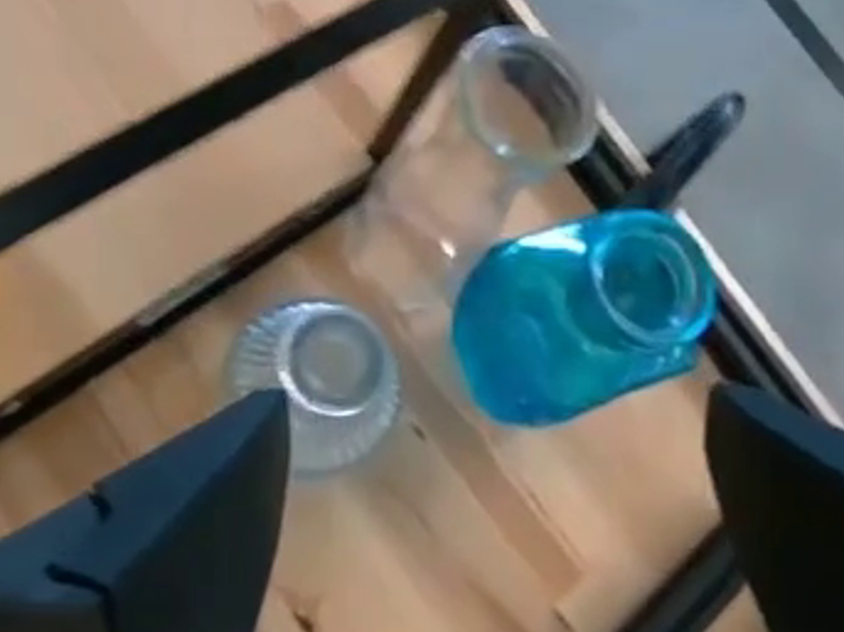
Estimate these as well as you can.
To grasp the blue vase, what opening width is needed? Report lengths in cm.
6.3 cm.
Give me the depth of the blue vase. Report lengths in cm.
26.8 cm.
